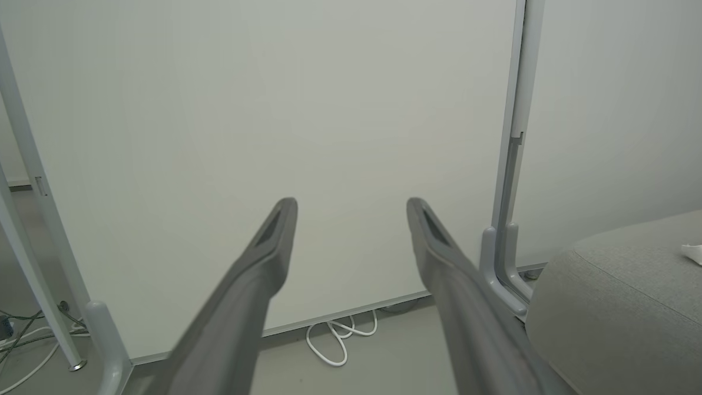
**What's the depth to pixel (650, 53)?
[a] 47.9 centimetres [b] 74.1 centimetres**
[b] 74.1 centimetres

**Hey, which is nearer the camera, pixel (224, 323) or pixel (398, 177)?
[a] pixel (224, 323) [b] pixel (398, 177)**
[a] pixel (224, 323)

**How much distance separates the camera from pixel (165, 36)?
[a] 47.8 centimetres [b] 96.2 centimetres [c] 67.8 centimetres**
[a] 47.8 centimetres

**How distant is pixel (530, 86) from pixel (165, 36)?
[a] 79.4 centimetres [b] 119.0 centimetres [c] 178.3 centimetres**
[a] 79.4 centimetres

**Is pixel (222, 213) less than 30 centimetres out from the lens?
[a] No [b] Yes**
[a] No

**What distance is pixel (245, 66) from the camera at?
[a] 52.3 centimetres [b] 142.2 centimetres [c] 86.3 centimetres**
[a] 52.3 centimetres

